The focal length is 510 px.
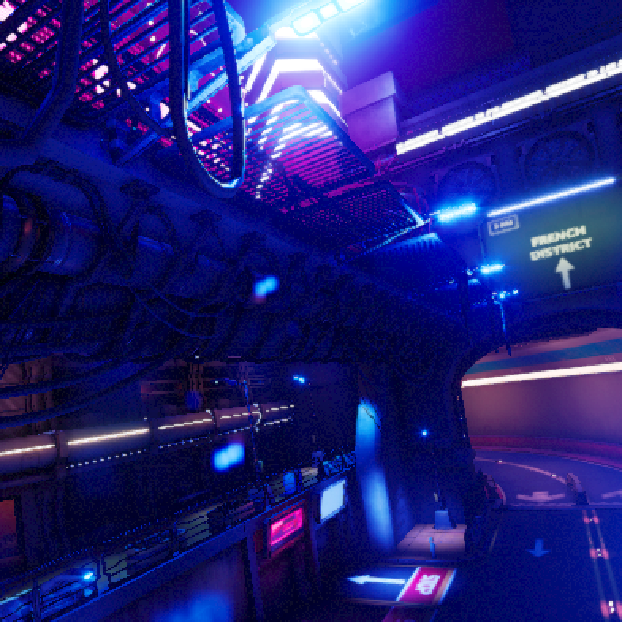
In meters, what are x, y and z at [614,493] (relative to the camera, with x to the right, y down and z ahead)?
(20.20, 12.52, 35.94)

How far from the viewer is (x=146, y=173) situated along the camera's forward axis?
6.66 meters

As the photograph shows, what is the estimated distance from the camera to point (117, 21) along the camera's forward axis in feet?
88.7

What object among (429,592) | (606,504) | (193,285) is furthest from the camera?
(606,504)

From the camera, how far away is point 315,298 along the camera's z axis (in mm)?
12866

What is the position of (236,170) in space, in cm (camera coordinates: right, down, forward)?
(-60, -106, 398)

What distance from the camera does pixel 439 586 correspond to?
22545 millimetres

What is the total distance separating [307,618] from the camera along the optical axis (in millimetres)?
20341

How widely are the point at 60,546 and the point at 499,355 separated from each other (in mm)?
51866

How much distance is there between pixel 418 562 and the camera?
2560 centimetres

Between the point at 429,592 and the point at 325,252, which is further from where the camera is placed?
the point at 429,592

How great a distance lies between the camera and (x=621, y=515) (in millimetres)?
30722

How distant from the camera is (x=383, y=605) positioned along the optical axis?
2101 centimetres

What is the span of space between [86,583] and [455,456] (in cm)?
2489

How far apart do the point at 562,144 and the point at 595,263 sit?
8646 millimetres

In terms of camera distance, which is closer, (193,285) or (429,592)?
(193,285)

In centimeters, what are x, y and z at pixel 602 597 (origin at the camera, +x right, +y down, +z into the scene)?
(1112, 1120, 2016)

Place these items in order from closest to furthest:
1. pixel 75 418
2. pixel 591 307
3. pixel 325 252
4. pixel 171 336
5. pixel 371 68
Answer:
pixel 171 336 → pixel 325 252 → pixel 75 418 → pixel 591 307 → pixel 371 68

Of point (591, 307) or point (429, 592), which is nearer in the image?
point (429, 592)

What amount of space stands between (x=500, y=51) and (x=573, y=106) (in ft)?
41.6

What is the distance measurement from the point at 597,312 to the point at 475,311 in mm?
8765

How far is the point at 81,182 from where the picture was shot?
20.9ft

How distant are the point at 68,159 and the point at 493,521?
32.5 m
